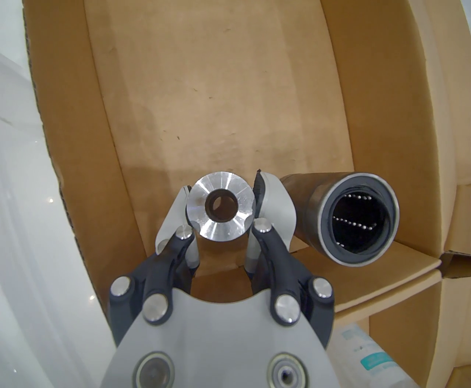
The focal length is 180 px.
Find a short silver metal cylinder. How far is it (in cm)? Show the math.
Pixel: (347, 214)
Endpoints: (296, 220), (398, 218)
Apparent span = √((398 - 296)² + (220 - 218)²) = 102 px
Actual span ≈ 5.7 cm
Distance = focal length × actual span / apparent span = 180 × 5.7 / 102 = 10.1 cm
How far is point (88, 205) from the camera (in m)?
0.09
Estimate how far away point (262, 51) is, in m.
0.14
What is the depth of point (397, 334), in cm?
15.1
